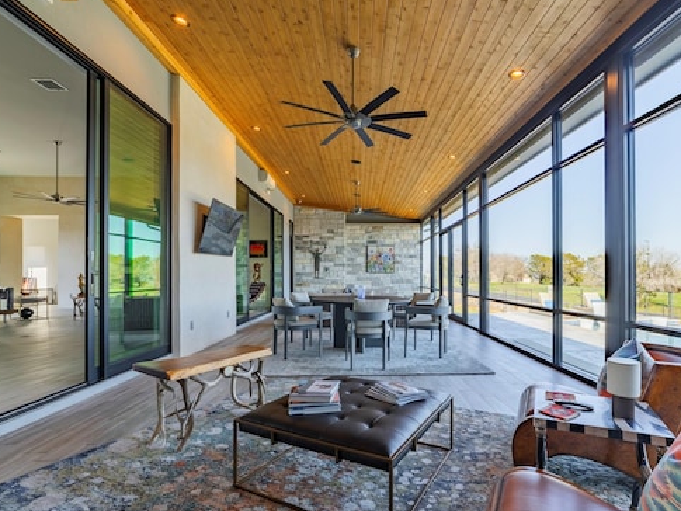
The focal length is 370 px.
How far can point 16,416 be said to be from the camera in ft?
8.84

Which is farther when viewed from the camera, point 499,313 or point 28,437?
point 499,313

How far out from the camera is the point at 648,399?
6.27 feet

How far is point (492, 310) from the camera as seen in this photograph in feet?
21.0

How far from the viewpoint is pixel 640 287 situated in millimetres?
3094

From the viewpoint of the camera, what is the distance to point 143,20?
3.75 metres

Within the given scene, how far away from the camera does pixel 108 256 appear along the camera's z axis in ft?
12.0

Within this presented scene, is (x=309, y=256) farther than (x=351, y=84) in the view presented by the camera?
Yes

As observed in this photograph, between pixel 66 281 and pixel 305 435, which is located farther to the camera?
pixel 66 281

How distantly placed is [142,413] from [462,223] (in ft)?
22.7

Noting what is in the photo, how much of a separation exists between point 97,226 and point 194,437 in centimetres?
219

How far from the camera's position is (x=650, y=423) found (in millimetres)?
1552

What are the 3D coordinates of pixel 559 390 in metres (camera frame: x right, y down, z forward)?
(1.28, 0.79, 2.06)

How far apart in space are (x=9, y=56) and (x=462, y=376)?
227 inches

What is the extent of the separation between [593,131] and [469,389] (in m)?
2.94

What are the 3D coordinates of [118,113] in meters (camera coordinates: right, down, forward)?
(-2.15, -1.38, 3.82)

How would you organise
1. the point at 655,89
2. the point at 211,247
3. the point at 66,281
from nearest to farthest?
the point at 655,89, the point at 211,247, the point at 66,281

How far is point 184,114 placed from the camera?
4800mm

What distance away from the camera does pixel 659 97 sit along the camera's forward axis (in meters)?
2.96

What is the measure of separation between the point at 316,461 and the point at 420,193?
26.0 feet

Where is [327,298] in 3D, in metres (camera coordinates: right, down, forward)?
(-0.16, 0.63, 5.40)

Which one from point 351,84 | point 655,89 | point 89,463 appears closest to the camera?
point 89,463

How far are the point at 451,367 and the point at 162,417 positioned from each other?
10.2 ft
